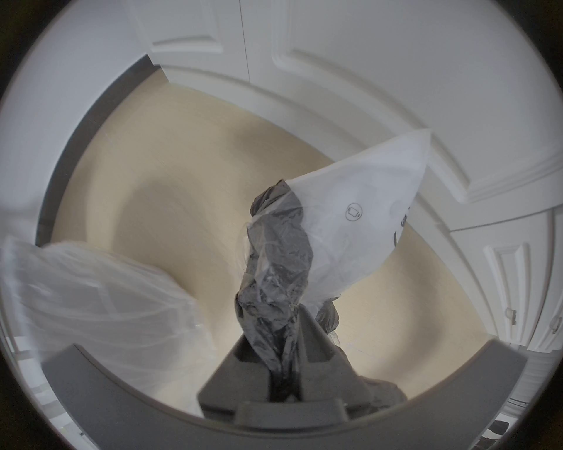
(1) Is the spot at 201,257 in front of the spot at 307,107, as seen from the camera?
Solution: No.
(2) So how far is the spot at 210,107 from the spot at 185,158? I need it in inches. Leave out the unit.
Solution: 5.7
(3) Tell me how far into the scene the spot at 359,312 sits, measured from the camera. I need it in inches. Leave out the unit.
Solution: 9.0
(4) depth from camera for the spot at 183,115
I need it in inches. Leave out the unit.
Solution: 10.8
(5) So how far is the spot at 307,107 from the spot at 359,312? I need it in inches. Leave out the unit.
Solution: 13.3
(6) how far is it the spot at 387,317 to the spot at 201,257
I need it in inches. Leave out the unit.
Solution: 14.3
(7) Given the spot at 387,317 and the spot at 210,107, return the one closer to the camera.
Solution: spot at 387,317
